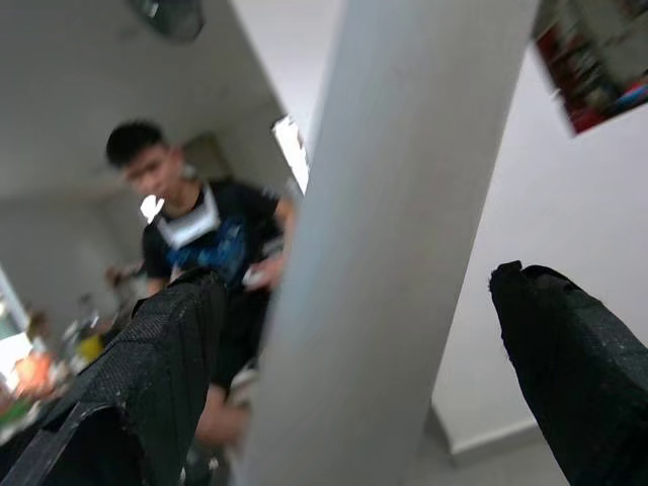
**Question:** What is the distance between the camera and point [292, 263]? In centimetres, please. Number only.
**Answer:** 8.6

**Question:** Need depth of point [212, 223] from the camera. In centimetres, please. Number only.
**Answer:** 121.5

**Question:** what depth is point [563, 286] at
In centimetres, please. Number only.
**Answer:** 8.3

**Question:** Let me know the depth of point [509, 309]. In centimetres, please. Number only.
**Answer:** 9.7

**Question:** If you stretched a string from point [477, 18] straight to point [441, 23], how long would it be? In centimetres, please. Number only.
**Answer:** 0.6

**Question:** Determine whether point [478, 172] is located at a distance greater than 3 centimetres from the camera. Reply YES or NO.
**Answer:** YES

